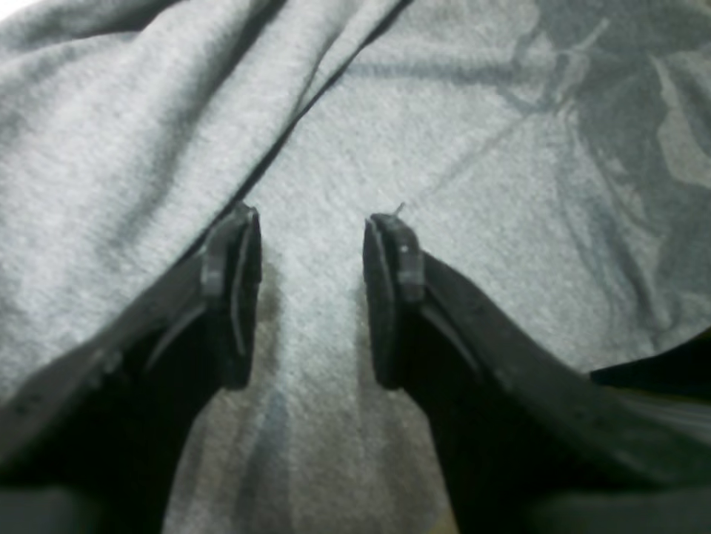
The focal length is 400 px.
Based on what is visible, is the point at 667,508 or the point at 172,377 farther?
the point at 172,377

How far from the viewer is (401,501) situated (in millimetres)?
149

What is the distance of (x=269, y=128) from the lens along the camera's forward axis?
0.15 m

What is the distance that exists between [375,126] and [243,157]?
0.06m

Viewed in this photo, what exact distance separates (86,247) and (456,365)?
10.7 cm

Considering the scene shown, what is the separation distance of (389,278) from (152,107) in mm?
98

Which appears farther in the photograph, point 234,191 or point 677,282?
point 677,282

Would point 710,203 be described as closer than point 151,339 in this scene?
No

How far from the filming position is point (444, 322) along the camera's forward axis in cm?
7.7

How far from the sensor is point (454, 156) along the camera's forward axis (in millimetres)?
188

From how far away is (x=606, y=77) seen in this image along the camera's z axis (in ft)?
0.76

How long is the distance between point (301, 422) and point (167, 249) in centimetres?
7.5

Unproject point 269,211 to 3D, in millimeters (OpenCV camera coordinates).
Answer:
(-34, -22, 153)

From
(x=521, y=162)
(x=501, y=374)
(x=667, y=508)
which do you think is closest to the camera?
(x=667, y=508)

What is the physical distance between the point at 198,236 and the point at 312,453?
86mm

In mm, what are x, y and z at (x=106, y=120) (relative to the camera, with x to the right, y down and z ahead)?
(-78, -46, 120)

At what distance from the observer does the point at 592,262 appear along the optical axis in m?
0.21

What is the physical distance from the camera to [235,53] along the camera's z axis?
15.4cm

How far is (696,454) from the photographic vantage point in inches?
2.02

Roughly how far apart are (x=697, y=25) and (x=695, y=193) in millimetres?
103

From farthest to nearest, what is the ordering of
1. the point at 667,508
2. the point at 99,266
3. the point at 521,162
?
the point at 521,162
the point at 99,266
the point at 667,508

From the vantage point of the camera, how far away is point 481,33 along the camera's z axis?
20.5 cm

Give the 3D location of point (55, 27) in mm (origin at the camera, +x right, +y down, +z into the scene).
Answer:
(-100, -79, 124)
